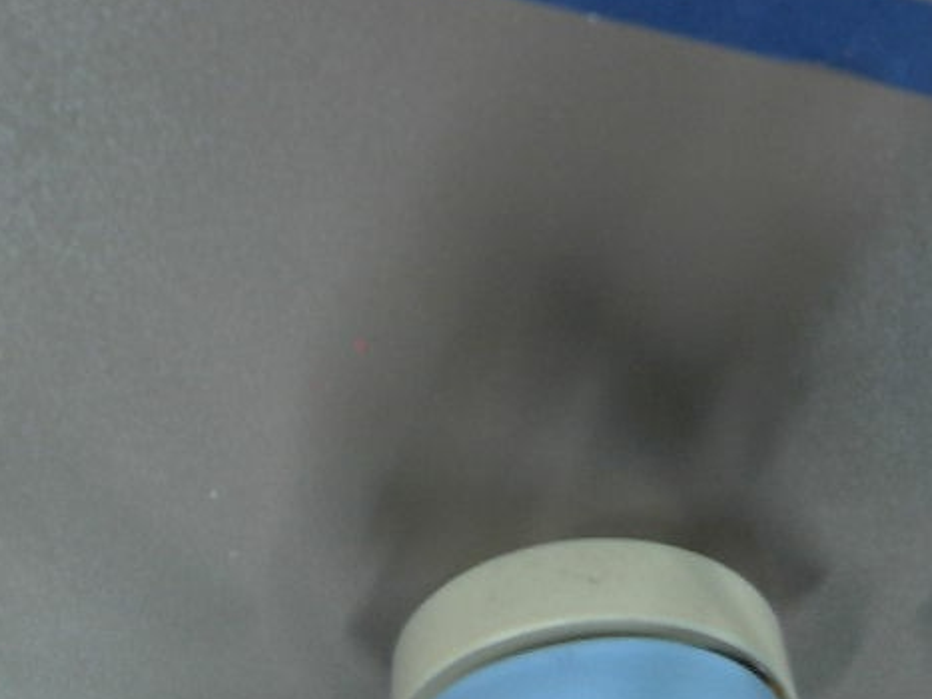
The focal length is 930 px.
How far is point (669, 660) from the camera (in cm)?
13.6
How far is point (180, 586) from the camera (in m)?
0.152
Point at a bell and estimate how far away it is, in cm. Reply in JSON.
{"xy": [593, 652], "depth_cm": 13.5}
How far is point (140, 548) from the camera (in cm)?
14.8
